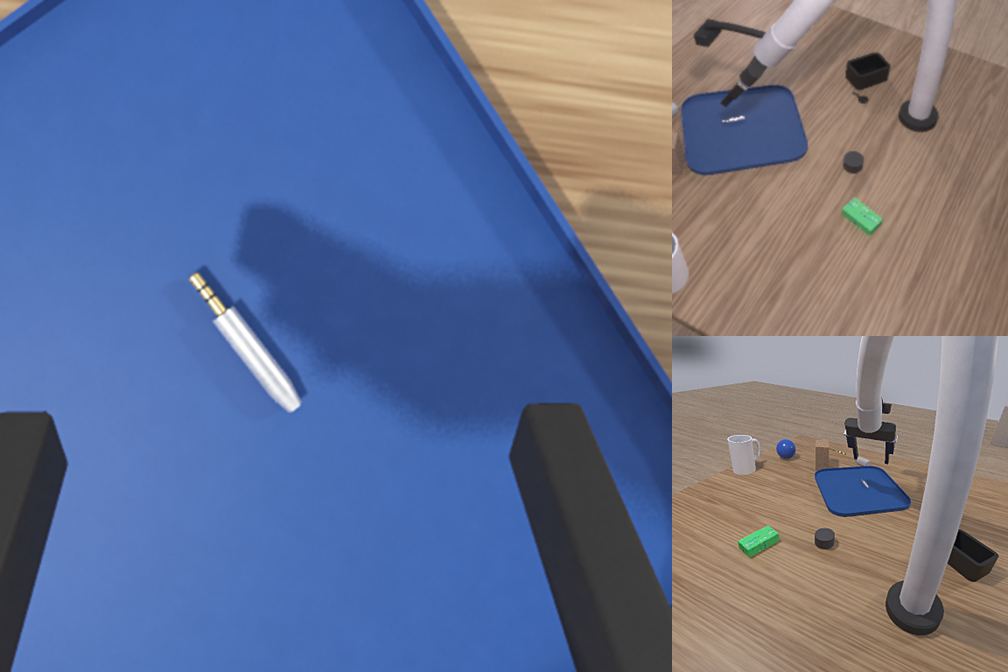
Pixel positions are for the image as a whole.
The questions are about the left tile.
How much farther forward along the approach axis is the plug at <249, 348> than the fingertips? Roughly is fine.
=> approx. 0.06 metres
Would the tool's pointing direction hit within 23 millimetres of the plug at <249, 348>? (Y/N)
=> N
